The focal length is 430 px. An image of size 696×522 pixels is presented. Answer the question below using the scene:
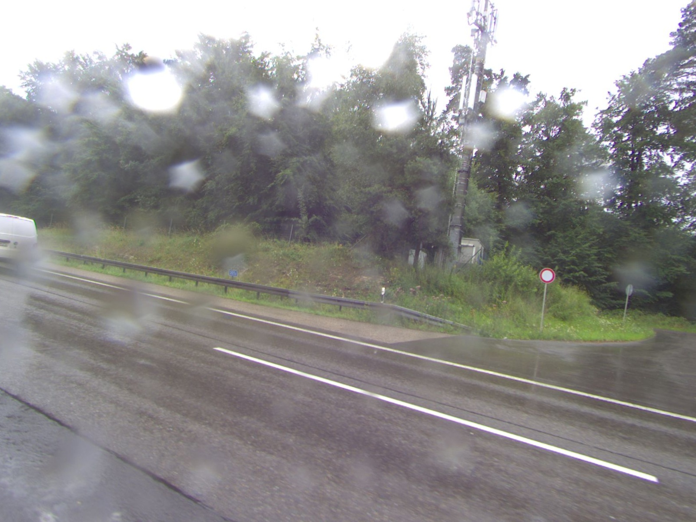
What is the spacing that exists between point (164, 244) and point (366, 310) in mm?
15466

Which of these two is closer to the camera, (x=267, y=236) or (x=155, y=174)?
(x=267, y=236)

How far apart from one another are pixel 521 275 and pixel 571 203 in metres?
26.8

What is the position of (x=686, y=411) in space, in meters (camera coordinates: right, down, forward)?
(5.92, 2.53, 7.47)

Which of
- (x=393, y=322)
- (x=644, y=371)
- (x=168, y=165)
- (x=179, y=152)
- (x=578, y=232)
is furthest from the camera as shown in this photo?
(x=578, y=232)

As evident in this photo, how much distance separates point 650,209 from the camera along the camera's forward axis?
141 ft

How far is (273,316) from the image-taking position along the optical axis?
13.2 metres

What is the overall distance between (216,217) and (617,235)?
39.0m

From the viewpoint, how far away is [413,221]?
69.6ft

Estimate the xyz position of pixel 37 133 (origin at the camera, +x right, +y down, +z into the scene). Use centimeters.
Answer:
(-3593, -1412, 4983)

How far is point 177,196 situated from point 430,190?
21460 mm

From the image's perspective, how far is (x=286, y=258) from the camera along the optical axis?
21213mm

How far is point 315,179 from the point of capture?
26336 millimetres

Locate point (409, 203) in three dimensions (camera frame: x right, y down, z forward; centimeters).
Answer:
(253, -228, 1783)

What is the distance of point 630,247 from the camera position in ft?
135

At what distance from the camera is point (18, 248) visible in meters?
14.6

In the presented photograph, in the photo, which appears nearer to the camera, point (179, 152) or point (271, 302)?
point (271, 302)

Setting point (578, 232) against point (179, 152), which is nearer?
point (179, 152)

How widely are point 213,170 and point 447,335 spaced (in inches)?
870

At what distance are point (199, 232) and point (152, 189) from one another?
25.5 ft

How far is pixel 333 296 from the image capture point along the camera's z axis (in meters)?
17.8

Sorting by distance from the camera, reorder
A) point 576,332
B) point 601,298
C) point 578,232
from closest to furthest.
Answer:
point 576,332, point 578,232, point 601,298

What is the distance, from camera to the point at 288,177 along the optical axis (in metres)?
24.6
